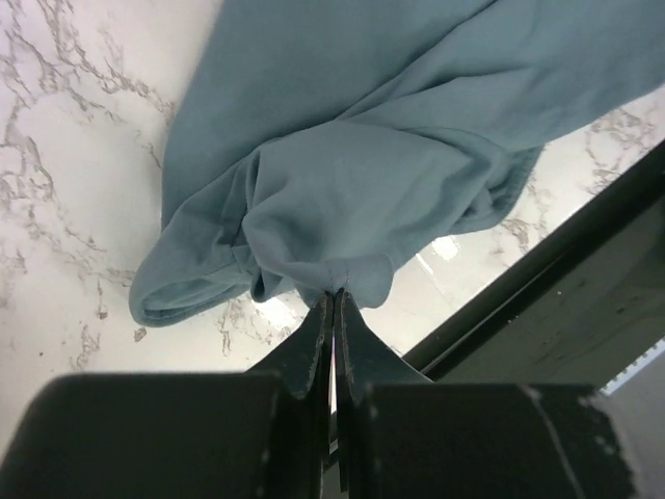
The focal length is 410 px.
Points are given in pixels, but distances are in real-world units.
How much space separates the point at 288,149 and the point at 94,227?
0.134 m

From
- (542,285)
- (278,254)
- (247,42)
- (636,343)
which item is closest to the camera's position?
(278,254)

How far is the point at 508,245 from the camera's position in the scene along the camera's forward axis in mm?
295

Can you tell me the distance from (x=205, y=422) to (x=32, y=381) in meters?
0.295

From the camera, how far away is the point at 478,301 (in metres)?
0.305

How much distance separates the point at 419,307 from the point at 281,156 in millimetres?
160

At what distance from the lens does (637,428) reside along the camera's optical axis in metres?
0.370

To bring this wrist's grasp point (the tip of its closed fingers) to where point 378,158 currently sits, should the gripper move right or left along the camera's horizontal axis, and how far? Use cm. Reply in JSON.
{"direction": "right", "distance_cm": 2.1}

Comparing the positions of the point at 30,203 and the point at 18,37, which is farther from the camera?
the point at 30,203

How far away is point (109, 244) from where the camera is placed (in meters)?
0.241

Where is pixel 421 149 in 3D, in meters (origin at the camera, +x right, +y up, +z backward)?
(0.043, 0.053, -0.213)

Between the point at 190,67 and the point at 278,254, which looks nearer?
the point at 278,254

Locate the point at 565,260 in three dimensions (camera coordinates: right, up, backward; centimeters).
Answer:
(17.5, -0.7, -31.2)

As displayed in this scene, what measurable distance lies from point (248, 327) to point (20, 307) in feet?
0.443

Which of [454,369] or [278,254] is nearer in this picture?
[278,254]

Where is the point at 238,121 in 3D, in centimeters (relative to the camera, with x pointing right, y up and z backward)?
(-5.4, 7.0, -21.9)

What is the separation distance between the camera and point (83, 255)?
0.240 m

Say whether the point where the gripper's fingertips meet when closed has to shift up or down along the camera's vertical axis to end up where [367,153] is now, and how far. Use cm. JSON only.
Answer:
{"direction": "up", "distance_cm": 6.6}

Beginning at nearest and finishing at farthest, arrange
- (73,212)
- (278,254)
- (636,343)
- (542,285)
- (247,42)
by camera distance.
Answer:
(278,254), (247,42), (73,212), (542,285), (636,343)

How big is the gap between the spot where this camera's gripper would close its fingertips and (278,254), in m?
0.049

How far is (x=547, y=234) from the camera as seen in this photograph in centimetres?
29.9

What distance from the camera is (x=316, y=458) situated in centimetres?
5.9

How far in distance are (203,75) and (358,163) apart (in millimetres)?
98

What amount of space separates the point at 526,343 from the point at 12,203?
357 mm

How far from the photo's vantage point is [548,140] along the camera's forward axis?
23.5cm

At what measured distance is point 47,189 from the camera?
0.227 metres

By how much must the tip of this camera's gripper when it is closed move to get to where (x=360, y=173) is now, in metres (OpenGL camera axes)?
(0.012, 0.056, -0.048)
